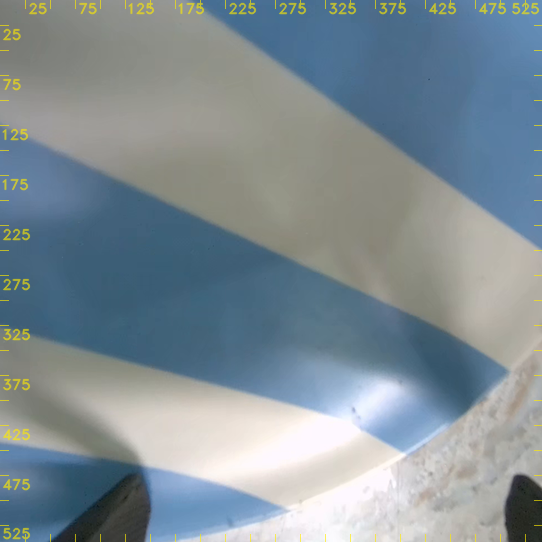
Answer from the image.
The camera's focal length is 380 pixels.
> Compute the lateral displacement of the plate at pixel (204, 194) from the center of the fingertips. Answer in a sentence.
Compared with the fingertips, the plate at pixel (204, 194) sits off to the side by 0.027 m to the left.
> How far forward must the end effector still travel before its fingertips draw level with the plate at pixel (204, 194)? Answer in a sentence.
Along where the gripper points, the separation between its tips and the plate at pixel (204, 194) is 0.025 m.
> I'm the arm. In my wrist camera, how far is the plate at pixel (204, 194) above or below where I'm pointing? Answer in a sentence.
According to the wrist camera, the plate at pixel (204, 194) sits relative to the claw's center line at 0.064 m up.
